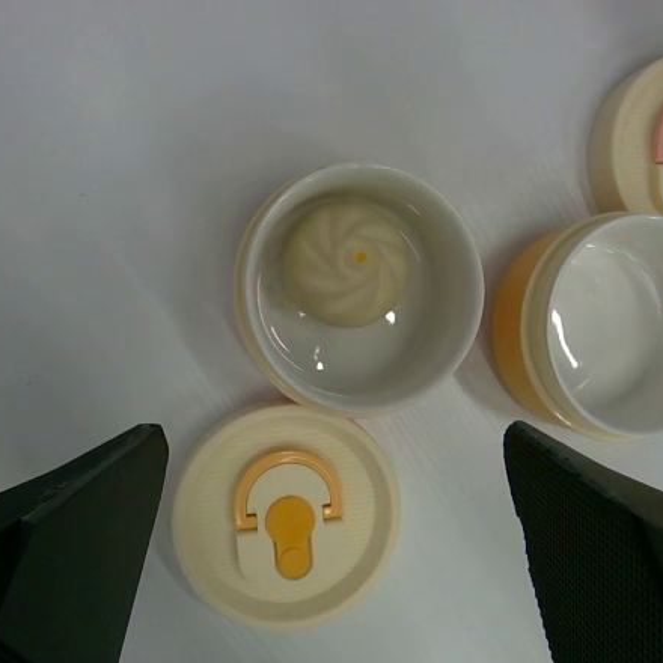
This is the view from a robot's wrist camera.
Query: which way from the orange handle are the jaws in the image, right or left?
Result: Right
Query: Is the empty orange-walled bowl at [522, 354] currently positioned right of the claw? Answer yes or no.
Result: Yes
Query: If we want the gripper closer to the round lunch box bowl at [439, 324], do we nudge it right or left?
Result: Right
Query: Going by the photo, to move the pale beige ball to where the orange handle is, would you go right or left?
Result: Left
Query: Starting from the empty orange-walled bowl at [522, 354], which way in the image do you go to reach the orange handle: up or down?
Result: Down
